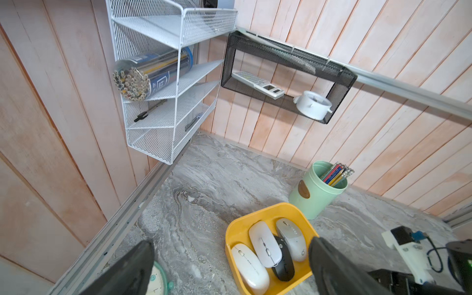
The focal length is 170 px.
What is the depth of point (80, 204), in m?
0.349
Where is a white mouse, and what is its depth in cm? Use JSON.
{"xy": [264, 244], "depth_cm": 40.2}
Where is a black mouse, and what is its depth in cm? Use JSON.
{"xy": [284, 269], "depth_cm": 38.9}
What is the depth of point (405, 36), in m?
0.432
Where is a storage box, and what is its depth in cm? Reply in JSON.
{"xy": [282, 210], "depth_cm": 48.3}
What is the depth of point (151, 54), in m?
0.308
